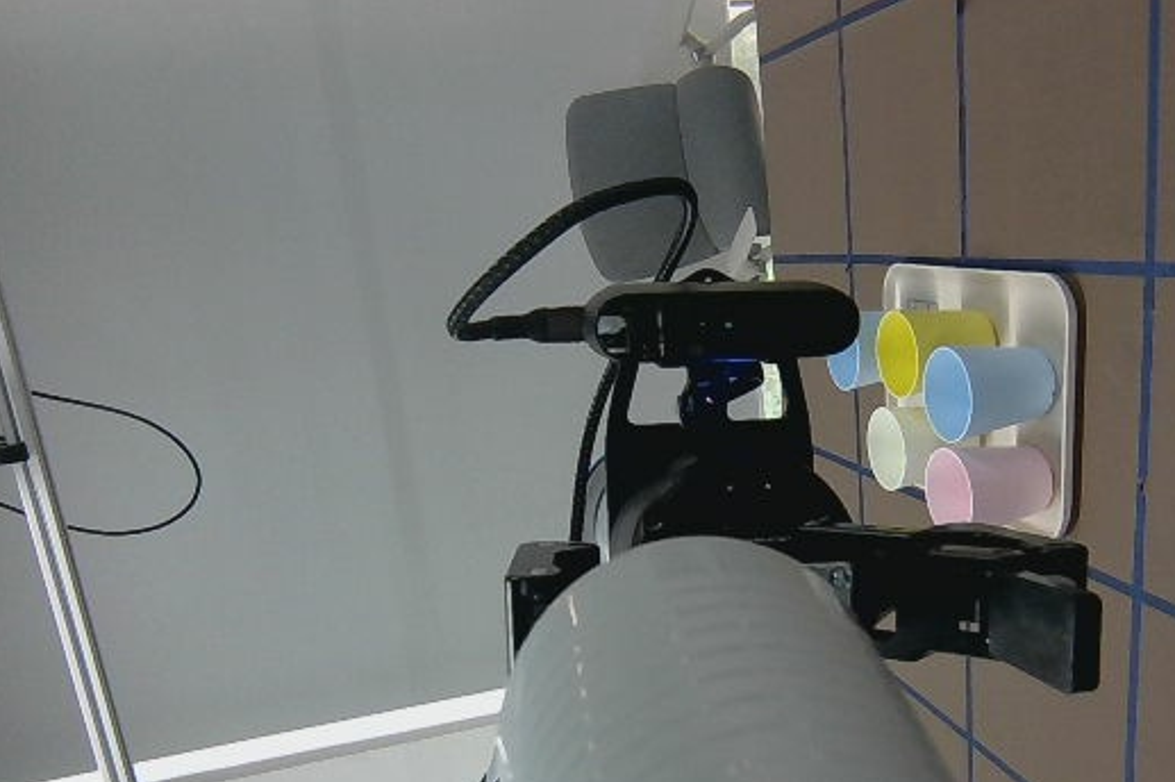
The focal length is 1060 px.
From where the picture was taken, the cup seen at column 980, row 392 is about 82.1 cm away.
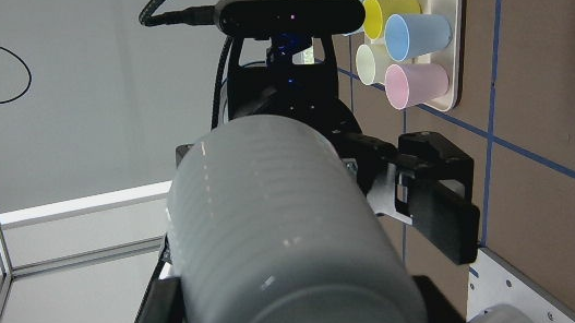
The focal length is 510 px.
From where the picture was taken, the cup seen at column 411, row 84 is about 82.5 cm away.
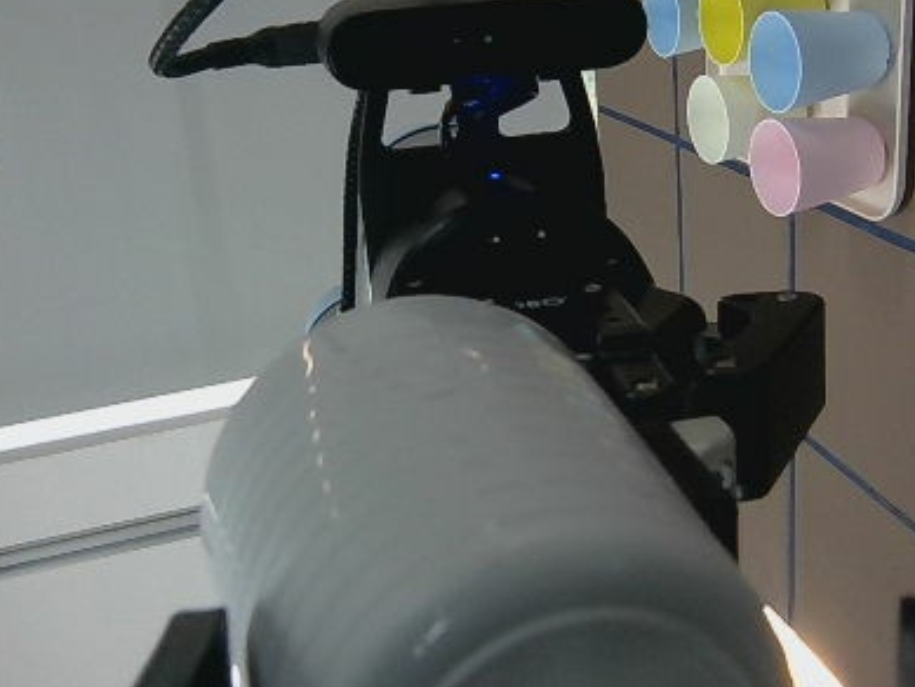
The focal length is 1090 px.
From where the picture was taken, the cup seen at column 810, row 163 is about 82.6 cm away.
